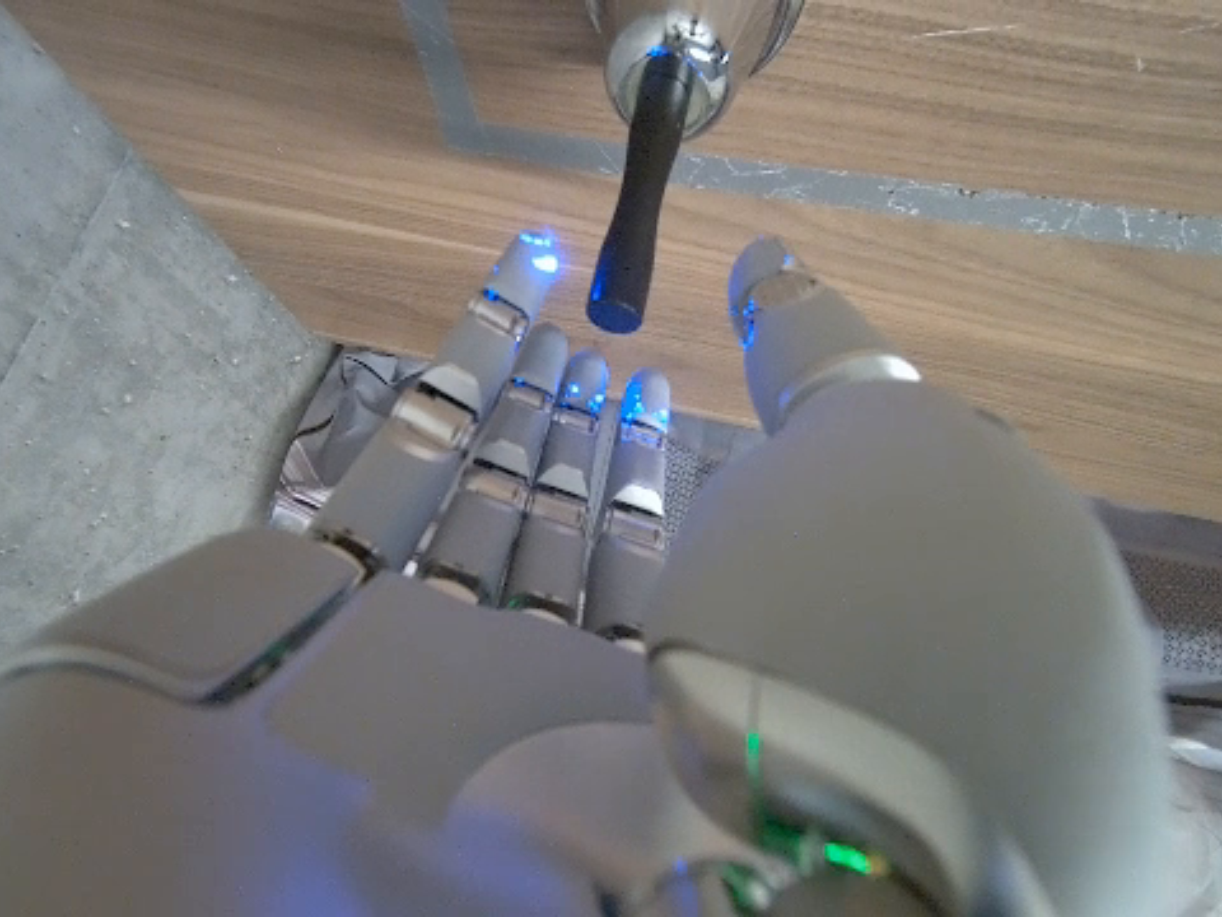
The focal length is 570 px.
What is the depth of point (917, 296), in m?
0.301
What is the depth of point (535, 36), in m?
0.222
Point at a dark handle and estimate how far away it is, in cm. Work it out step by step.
Location: (617, 306)
Endpoints: (611, 332), (669, 55)
Apparent size = sqrt((669 - 611)^2 + (332 - 55)^2) = 283 px
Actual size ≈ 8.0 cm
Distance from the camera = focal length * actual size / apparent size = 570 * 8.0 / 283 = 16.1 cm
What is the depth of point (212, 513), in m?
0.467
